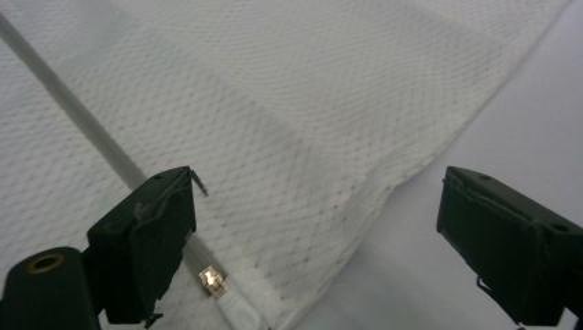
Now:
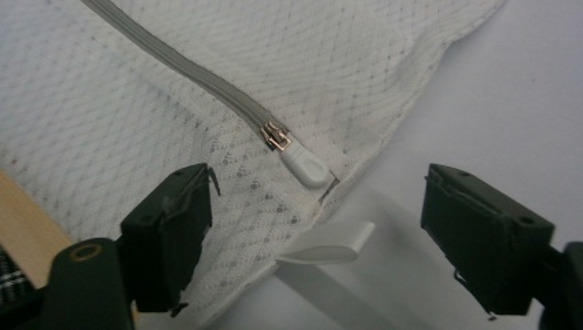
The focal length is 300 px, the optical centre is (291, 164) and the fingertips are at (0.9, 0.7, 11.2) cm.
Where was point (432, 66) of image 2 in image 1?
[374, 211]
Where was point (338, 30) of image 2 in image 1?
[295, 162]
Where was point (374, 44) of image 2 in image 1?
[328, 176]
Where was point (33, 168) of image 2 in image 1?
out of view
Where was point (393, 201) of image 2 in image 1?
out of view
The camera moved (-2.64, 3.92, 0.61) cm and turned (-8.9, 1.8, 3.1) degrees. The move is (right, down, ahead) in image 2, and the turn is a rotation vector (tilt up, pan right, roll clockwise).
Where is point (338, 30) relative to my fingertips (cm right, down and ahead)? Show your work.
Same point in image 1: (295, 162)
Lens distortion: small
Without the rotation = (295, 162) rotated by (8.9, -1.8, -3.1) degrees = (284, 115)
Shift in y = 115 - 30 = 85 px
Pixels from centre = 115 - 164 = -49 px
Depth = (focal length * move down - pixels from centre * move ahead) / shift = (300 * 3.92 - (-49) * 0.61) / 85 = (1176 - (-29.89)) / 85 = 1205.89 / 85 = 14.2 cm
Right of the camera = (x - centre x) * depth / focal length = (338 - 291) * 14.2 / 300 = 2.2 cm
Down from the camera = (y - centre y) * depth / focal length = (30 - 164) * 14.2 / 300 = -6.3 cm
From the fingertips = (right, down, depth) - fingertips = (2.2, -6.3, 14.2) - (0.9, 0.7, 11.2) = (1.3, -7.0, 3.0) cm
Would the fingertips close on that exact spot? no
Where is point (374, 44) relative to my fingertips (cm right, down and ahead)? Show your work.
Same point in image 1: (328, 176)
Lens distortion: small
Without the rotation = (328, 176) rotated by (8.9, -1.8, -3.1) degrees = (318, 128)
Shift in y = 128 - 44 = 84 px
Pixels from centre = 128 - 164 = -36 px
Depth = (focal length * move down - pixels from centre * move ahead) / shift = (300 * 3.92 - (-36) * 0.61) / 84 = (1176 - (-21.96)) / 84 = 1197.96 / 84 = 14.3 cm
Right of the camera = (x - centre x) * depth / focal length = (374 - 291) * 14.3 / 300 = 4.0 cm
Down from the camera = (y - centre y) * depth / focal length = (44 - 164) * 14.3 / 300 = -5.7 cm
From the fingertips = (right, down, depth) - fingertips = (4.0, -5.7, 14.3) - (0.9, 0.7, 11.2) = (3.1, -6.4, 3.1) cm
Would the fingertips close on that exact spot? no
